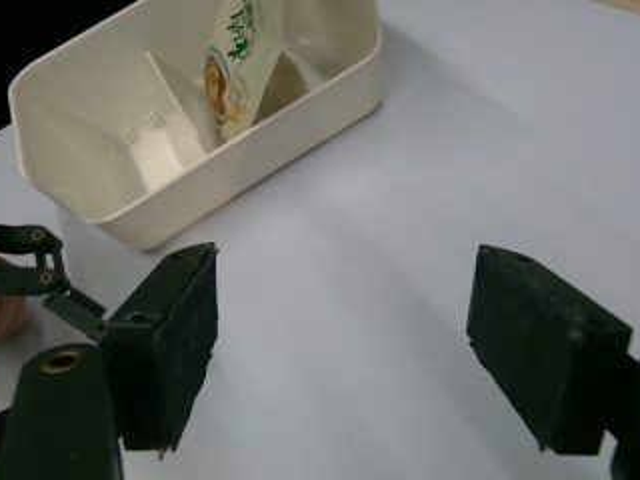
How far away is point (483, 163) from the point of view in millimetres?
268

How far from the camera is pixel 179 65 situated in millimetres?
348

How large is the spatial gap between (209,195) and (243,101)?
64 mm

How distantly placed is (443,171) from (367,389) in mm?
140

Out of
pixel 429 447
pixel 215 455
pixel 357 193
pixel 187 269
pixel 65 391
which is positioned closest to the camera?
pixel 65 391

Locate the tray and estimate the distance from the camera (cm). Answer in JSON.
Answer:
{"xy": [209, 189], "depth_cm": 27.9}

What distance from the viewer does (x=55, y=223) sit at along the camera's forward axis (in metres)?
0.347

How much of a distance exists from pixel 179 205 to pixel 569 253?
224 millimetres

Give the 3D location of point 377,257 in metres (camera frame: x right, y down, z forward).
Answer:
(0.033, 0.010, 0.254)

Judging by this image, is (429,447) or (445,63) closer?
(429,447)

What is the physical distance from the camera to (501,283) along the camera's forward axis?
8.9 cm

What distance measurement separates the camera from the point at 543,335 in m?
0.076

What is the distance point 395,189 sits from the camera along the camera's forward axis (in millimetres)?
276

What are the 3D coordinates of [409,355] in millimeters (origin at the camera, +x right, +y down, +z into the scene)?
(44, 58, 220)

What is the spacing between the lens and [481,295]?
0.097m

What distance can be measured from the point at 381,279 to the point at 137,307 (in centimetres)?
18.6

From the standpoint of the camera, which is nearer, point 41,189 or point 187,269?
point 187,269

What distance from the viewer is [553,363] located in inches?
2.89
